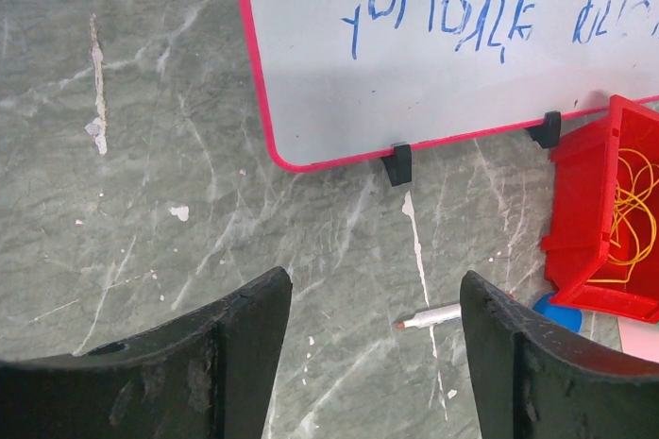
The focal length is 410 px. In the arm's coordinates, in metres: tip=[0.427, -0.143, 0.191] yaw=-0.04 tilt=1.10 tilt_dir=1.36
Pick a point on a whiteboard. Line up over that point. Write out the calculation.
Whiteboard: pixel (384, 73)
Spot straight below the gripper: (309, 290)
Gap right in the picture ≈ 0.032 m
Gap up in the picture ≈ 0.143 m
Picture right, in the arm's axes = (cos(yaw), sin(yaw)) = (cos(-0.04), sin(-0.04)) = (0.999, -0.040)
Picture up, in the arm's axes = (-sin(yaw), cos(yaw)) = (0.040, 0.999)
Move = gap right × picture right + gap up × picture up = 0.032 × (0.999, -0.040) + 0.143 × (0.040, 0.999) = (0.038, 0.142) m
Target = tip + move = (0.427, -0.143) + (0.038, 0.142) = (0.465, -0.001) m
Length of the move = √(0.038² + 0.142²) = 0.147 m
Lined up before the move (within 0.02 m)? 0.147 ≥ 0.02, so no
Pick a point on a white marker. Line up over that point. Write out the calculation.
White marker: pixel (434, 316)
Spot straight below the gripper: (309, 290)
Gap right in the picture ≈ 0.102 m
Gap up in the picture ≈ -0.020 m
Picture right, in the arm's axes = (cos(yaw), sin(yaw)) = (cos(-0.04), sin(-0.04)) = (0.999, -0.040)
Picture up, in the arm's axes = (-sin(yaw), cos(yaw)) = (0.040, 0.999)
Move = gap right × picture right + gap up × picture up = 0.102 × (0.999, -0.040) + (-0.020) × (0.040, 0.999) = (0.101, -0.024) m
Target = tip + move = (0.427, -0.143) + (0.101, -0.024) = (0.528, -0.167) m
Length of the move = √(0.101² + (-0.024)²) = 0.104 m
Lined up before the move (within 0.02 m)? 0.104 ≥ 0.02, so no
